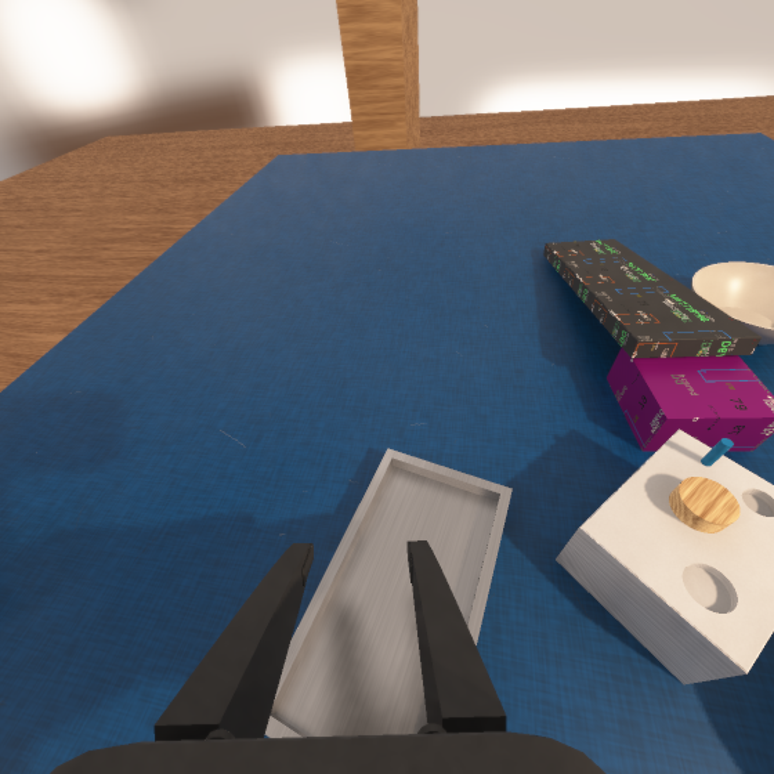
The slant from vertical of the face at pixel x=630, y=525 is 90°.
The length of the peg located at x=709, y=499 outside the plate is 1 centimetre.
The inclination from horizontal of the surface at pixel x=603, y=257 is 10°.
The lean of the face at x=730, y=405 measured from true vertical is 90°.
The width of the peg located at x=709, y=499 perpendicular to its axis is 2 centimetres.
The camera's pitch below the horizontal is 47°.
